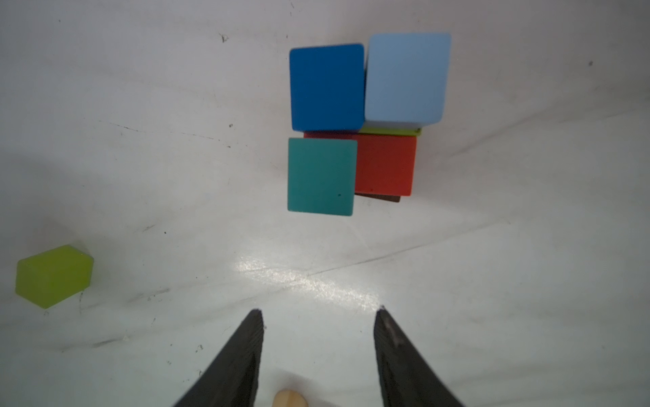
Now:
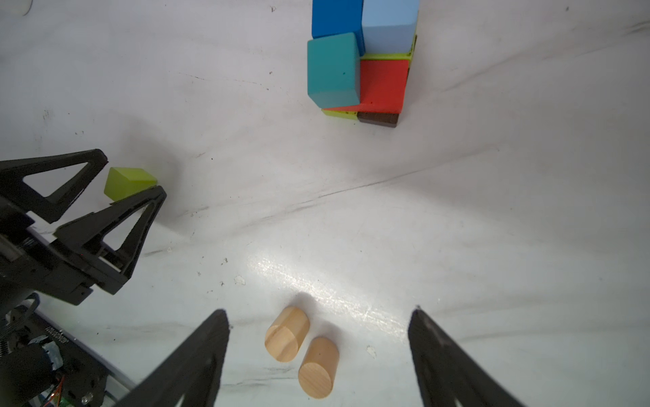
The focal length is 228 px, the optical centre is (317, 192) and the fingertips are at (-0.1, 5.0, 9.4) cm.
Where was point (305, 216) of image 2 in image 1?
[292, 297]
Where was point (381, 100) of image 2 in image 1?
[383, 188]
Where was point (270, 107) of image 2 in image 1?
[235, 169]
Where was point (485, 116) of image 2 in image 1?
[496, 186]
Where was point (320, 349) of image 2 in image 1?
out of view
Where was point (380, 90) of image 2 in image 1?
[381, 174]
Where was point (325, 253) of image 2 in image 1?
[320, 334]
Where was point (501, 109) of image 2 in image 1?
[513, 178]
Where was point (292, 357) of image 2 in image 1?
out of view
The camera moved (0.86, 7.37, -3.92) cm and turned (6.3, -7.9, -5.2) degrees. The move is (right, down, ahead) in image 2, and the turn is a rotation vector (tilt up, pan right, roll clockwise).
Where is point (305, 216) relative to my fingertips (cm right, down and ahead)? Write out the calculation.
In image 1: (292, 297)
Lens distortion: small
With the camera's turn undone = (292, 297) rotated by (-6.3, 7.9, 5.2) degrees = (312, 327)
Parallax in y = 327 - 216 = 111 px
Pixels from centre = 327 - 192 = 135 px
Depth = (focal length * move down - pixels from centre * move ahead) / parallax = (228 * 7.37 - 135 * (-3.92)) / 111 = (1680.36 - (-529.2)) / 111 = 2209.56 / 111 = 19.9 cm
Right of the camera ≈ -1.1 cm
Down from the camera ≈ 1.9 cm
Offset = (right, down, depth) - fingertips = (-1.1, 1.9, 19.9) - (-0.1, 5.0, 9.4) = (-1.0, -3.1, 10.5) cm
Would the fingertips close on that exact spot? no
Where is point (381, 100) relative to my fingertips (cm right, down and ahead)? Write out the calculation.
In image 1: (383, 188)
Lens distortion: small
With the camera's turn undone = (383, 188) rotated by (-6.3, 7.9, 5.2) degrees = (418, 221)
Parallax in y = 221 - 100 = 121 px
Pixels from centre = 221 - 192 = 29 px
Depth = (focal length * move down - pixels from centre * move ahead) / parallax = (228 * 7.37 - 29 * (-3.92)) / 121 = (1680.36 - (-113.68)) / 121 = 1794.04 / 121 = 14.8 cm
Right of the camera ≈ 4.1 cm
Down from the camera ≈ -5.6 cm
Offset = (right, down, depth) - fingertips = (4.1, -5.6, 14.8) - (-0.1, 5.0, 9.4) = (4.2, -10.6, 5.4) cm
Would the fingertips close on that exact spot? no
